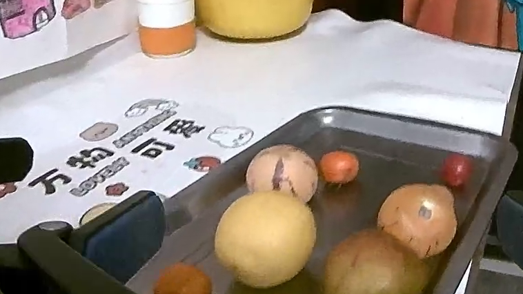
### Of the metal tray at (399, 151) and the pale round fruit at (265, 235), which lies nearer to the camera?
pale round fruit

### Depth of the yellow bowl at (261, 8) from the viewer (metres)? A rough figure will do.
0.70

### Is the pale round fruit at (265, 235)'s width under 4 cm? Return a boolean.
False

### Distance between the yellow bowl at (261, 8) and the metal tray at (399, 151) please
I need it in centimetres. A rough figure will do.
34

